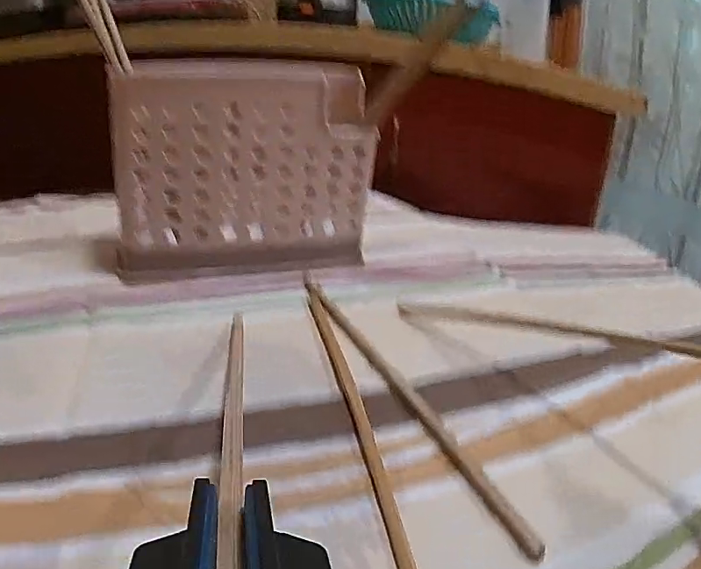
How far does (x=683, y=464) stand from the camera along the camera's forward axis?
25.8cm

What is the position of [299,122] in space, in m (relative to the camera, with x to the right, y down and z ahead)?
(-0.030, -0.107, 0.344)

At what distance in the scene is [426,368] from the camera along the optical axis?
0.997 feet

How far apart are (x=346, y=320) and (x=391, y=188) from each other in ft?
1.67

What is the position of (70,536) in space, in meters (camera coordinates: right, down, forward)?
(-0.100, 0.092, 0.163)

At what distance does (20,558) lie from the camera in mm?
148

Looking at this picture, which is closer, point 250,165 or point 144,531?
point 144,531

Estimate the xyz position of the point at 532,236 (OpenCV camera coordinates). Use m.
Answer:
(0.197, -0.056, 0.562)

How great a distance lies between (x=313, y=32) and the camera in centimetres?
71.3

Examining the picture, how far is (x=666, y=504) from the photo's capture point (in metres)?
0.23

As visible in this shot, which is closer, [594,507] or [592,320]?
[594,507]

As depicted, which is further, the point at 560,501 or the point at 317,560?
the point at 560,501

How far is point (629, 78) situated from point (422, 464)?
1553 mm

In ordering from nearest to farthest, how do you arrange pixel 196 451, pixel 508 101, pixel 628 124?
pixel 196 451
pixel 508 101
pixel 628 124

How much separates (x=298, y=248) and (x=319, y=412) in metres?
0.16

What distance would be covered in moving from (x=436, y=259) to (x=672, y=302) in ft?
0.87

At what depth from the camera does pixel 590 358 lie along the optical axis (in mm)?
344

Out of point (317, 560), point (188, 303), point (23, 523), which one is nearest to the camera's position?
point (317, 560)

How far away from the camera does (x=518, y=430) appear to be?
0.27 metres

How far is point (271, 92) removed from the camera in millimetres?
326

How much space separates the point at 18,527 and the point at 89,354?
12.1 cm

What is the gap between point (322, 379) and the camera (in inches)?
10.96

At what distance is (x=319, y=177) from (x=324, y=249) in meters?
0.06
